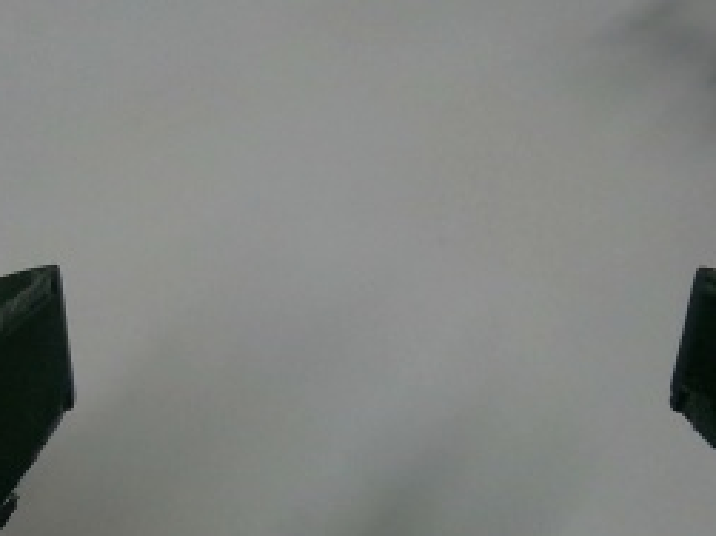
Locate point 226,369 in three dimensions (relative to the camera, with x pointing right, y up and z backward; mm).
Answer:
(-43, -33, -201)

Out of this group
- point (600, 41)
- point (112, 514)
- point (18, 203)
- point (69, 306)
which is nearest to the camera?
point (112, 514)

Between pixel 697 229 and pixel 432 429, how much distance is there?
16.5cm

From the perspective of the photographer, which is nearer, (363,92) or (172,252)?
(172,252)

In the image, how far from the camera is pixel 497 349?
22.2cm

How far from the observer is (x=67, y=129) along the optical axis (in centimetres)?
26.8

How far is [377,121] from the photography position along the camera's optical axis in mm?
303

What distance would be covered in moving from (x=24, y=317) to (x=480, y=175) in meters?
0.238

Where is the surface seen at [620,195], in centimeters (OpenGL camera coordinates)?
(11.9, 3.3, -28.9)

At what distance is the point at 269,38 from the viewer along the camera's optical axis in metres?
0.341

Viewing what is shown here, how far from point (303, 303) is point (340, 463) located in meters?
0.060

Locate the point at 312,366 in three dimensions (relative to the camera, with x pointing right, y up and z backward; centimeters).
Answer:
(-1.5, -3.3, -20.6)

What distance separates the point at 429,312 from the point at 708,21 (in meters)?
0.335

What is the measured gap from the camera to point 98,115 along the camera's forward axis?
0.278 meters

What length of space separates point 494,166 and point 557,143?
0.042 m

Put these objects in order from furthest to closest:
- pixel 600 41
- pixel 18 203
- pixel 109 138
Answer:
pixel 600 41, pixel 109 138, pixel 18 203

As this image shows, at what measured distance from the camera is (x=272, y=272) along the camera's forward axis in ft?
0.758

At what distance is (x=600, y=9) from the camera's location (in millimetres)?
414

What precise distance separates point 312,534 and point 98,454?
65mm

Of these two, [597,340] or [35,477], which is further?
[597,340]

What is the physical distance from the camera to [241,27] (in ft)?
1.135

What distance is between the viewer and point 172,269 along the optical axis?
0.738 feet

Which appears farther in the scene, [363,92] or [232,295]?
[363,92]
